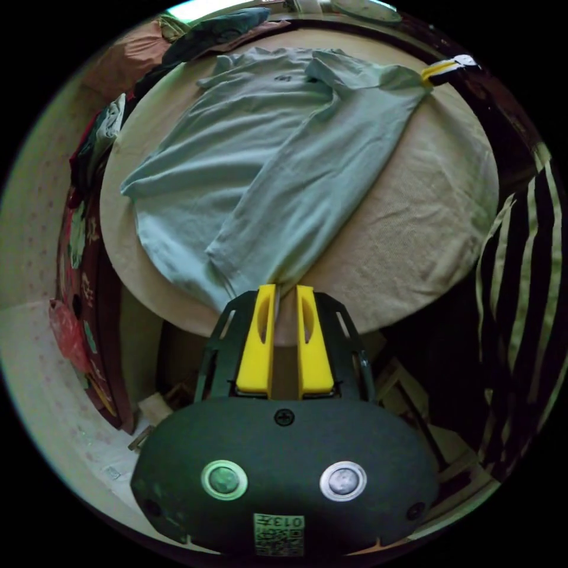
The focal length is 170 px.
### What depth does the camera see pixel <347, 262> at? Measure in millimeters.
Its depth is about 154mm.

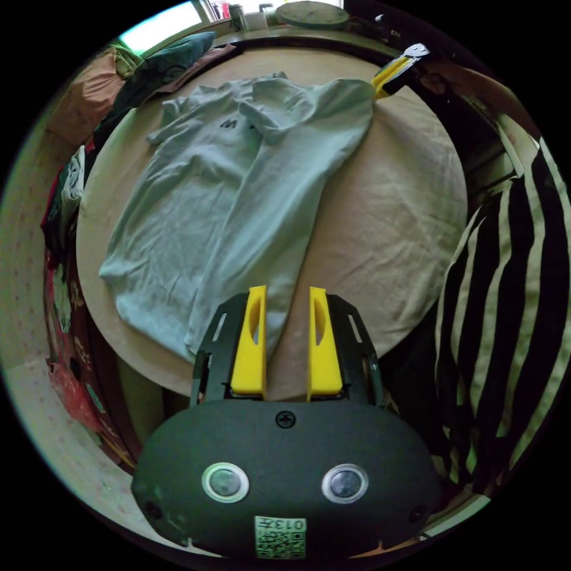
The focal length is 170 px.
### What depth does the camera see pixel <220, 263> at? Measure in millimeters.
Its depth is about 168mm.

